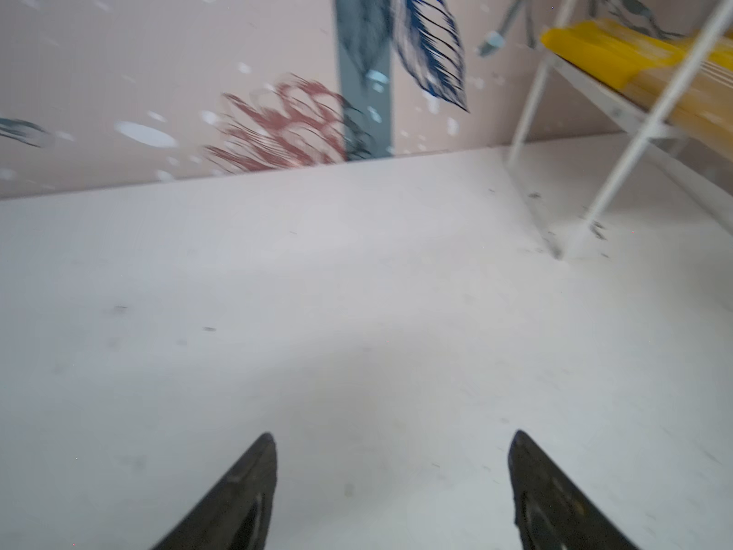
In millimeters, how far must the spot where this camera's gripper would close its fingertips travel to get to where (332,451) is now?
176

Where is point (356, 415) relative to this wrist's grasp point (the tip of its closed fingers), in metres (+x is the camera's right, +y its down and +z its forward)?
(-0.014, 0.061, 0.170)

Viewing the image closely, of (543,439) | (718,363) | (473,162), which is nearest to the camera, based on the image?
(543,439)

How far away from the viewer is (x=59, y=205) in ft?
1.440

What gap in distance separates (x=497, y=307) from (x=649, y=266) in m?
0.224

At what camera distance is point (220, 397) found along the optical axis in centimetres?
27.8

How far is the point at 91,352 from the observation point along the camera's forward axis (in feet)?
1.003

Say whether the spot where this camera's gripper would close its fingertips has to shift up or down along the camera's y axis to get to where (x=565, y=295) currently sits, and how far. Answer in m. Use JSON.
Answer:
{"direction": "up", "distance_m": 0.027}

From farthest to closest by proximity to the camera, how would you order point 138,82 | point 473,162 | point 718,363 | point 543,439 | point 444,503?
point 473,162 → point 138,82 → point 718,363 → point 543,439 → point 444,503

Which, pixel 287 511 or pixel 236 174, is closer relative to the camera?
pixel 287 511

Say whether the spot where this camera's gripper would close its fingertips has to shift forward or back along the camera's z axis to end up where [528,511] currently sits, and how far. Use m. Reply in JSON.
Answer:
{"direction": "back", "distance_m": 0.017}

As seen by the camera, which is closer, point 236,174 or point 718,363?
point 718,363

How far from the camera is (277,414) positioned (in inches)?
10.54

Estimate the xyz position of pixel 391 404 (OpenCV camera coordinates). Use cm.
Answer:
(2.3, 10.4, 26.9)

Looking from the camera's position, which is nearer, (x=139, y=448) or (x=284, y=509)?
(x=284, y=509)

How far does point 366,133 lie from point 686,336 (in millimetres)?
497

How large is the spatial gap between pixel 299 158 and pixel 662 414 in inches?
21.73

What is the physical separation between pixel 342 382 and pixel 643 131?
34.1 centimetres

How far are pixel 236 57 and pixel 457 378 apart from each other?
466mm

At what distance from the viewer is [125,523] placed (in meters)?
0.225

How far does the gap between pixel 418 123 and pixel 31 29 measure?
19.32 inches

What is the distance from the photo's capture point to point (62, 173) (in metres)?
0.472

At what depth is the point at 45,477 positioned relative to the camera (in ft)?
0.797

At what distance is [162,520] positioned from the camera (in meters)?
0.225

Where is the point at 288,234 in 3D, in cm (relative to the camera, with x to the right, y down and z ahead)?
(-9.7, -4.8, 40.1)

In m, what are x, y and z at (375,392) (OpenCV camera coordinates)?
(0.009, 0.097, 0.276)

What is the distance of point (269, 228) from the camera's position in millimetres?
410
